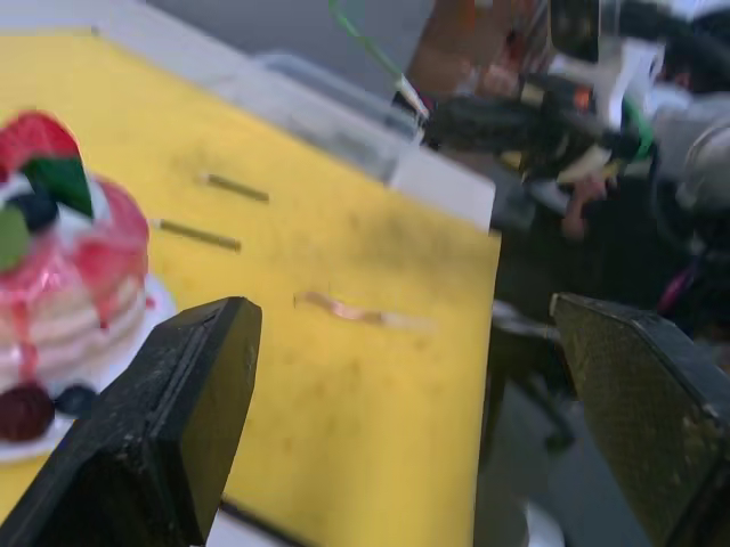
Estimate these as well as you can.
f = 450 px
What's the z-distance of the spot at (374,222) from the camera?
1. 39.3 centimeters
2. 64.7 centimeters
1
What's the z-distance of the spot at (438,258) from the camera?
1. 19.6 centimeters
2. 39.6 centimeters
2
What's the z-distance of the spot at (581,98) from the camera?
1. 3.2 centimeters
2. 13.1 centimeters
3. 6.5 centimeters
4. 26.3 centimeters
4
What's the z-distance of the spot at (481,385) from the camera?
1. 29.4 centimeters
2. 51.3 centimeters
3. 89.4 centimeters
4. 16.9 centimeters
1
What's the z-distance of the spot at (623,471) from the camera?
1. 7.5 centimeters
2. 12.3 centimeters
1
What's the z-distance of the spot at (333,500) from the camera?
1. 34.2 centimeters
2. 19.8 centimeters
2
